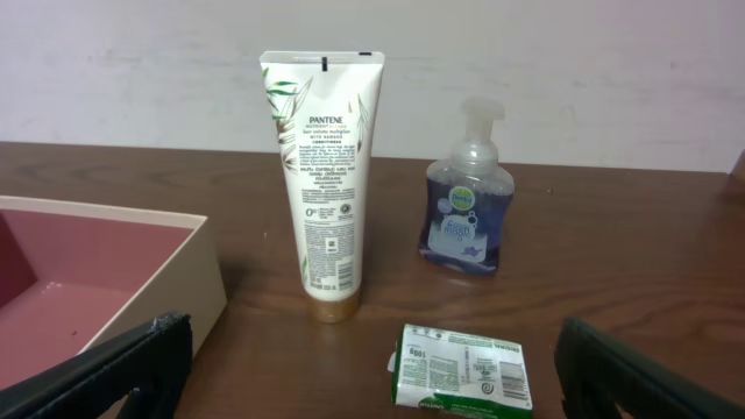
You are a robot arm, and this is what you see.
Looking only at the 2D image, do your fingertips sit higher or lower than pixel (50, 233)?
lower

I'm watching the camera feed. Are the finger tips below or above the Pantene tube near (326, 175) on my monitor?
below

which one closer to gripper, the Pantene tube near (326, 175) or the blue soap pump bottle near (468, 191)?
the Pantene tube

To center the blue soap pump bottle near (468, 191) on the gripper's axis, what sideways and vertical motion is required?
8.5 cm right, 5.2 cm down

